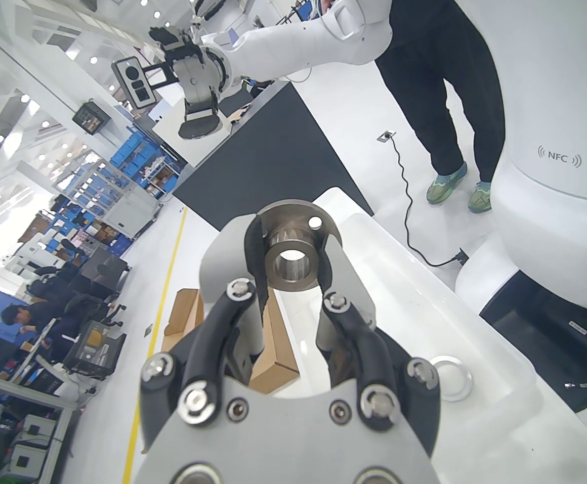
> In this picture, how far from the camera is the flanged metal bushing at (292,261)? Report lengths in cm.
14.2
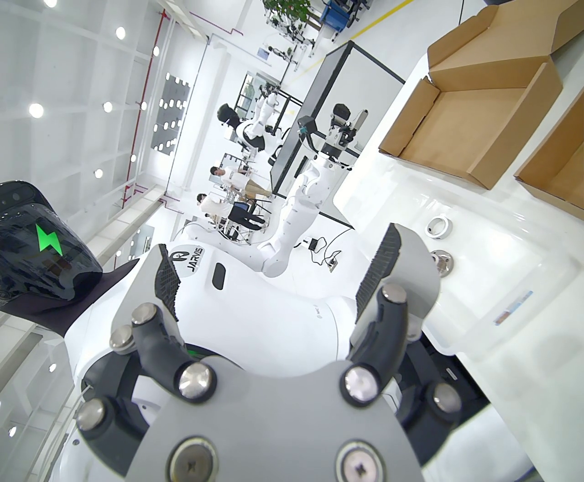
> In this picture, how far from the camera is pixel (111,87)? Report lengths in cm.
448.3
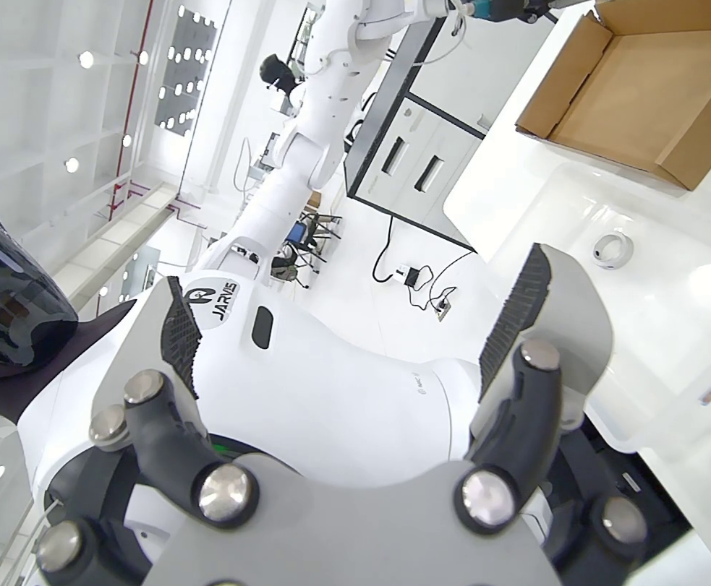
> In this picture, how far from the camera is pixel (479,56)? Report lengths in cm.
89.8
